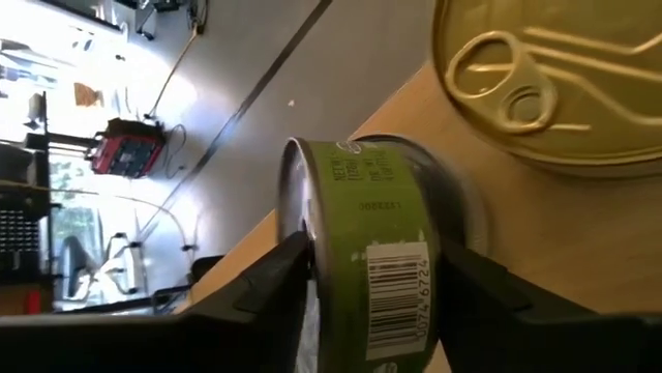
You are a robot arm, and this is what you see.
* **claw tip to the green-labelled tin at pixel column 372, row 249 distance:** 3cm.
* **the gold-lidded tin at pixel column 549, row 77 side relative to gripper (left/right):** Right.
